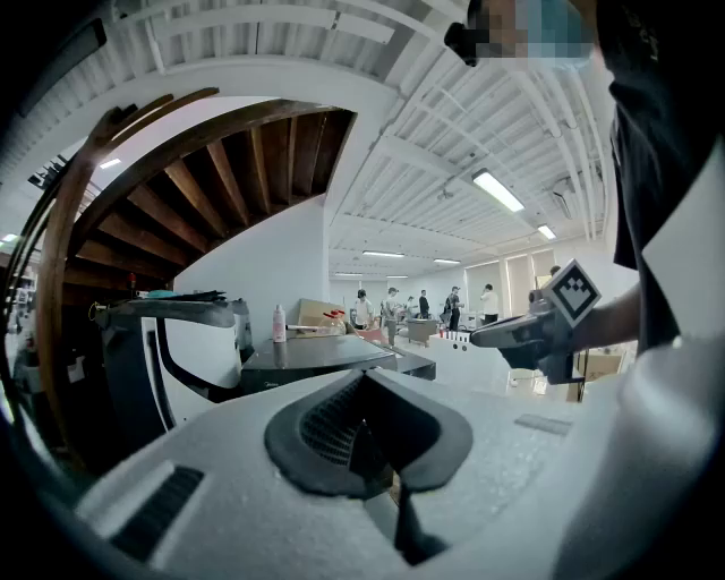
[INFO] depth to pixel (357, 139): 1.183 m
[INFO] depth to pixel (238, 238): 1.655 m
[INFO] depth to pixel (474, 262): 4.780 m
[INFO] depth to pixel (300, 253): 2.005 m
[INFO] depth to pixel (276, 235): 1.864 m
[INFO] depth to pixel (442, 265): 5.238 m
